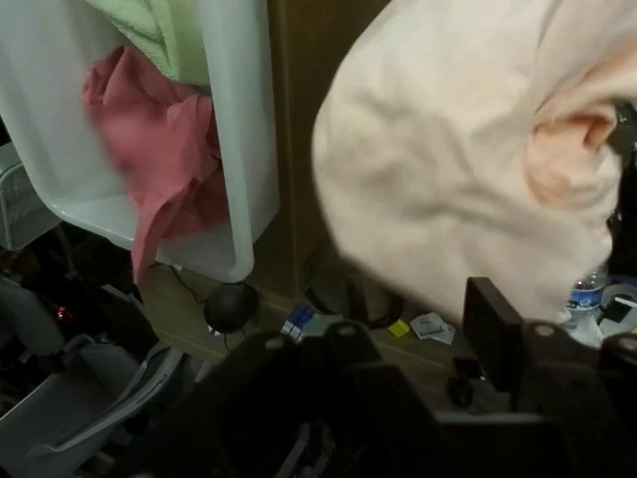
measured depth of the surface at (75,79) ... 0.50 meters
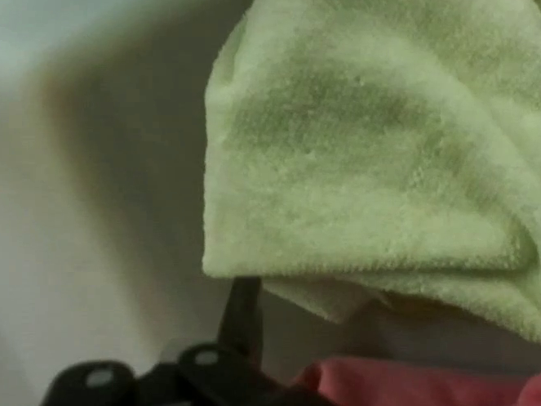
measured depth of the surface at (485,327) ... 0.26 meters
